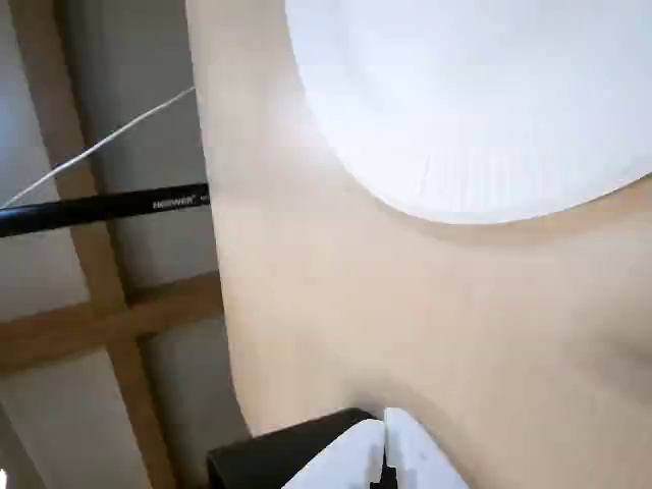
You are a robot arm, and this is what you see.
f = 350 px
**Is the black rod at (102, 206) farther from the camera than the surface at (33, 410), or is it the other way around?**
The surface at (33, 410)

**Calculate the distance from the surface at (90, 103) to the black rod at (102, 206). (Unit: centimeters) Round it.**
34cm

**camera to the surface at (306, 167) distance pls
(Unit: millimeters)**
196mm

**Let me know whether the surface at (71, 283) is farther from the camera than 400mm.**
Yes

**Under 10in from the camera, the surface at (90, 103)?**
No

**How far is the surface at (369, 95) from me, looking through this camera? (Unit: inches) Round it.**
6in

